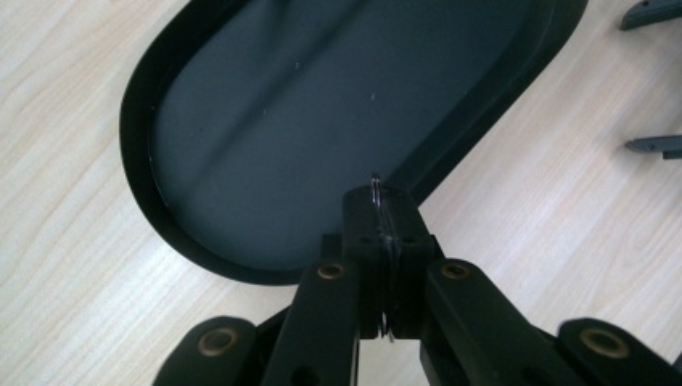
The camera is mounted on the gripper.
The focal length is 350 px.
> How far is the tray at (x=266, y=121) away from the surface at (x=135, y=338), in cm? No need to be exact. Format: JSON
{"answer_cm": 15}
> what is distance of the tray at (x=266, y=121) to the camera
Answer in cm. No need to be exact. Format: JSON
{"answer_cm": 21}
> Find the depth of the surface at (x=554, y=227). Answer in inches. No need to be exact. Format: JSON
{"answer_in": 9}
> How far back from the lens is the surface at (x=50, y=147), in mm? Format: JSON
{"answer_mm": 191}
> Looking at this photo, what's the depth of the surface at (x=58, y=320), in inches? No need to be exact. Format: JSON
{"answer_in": 8}
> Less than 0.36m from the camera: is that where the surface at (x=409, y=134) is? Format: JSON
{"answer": true}
